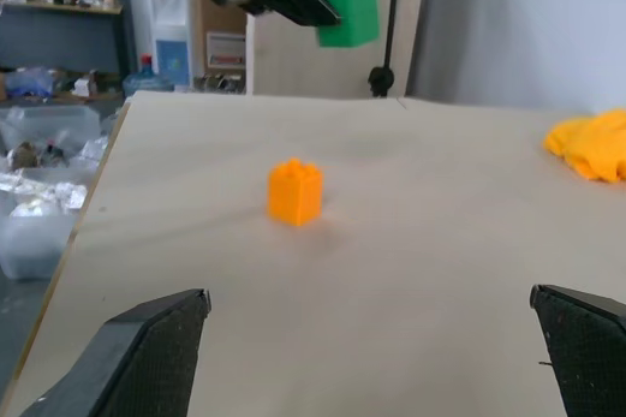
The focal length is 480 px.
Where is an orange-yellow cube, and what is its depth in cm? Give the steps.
Position in the image: (294, 191)
Endpoints: (294, 159), (294, 225)
Apparent size = 225 - 159 = 66 px
Physical size: about 5.1 cm
Depth = focal length * physical size / apparent size = 480 * 5.1 / 66 = 37.1 cm
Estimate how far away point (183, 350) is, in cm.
8.7
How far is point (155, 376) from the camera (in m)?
0.074
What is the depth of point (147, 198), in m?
0.383
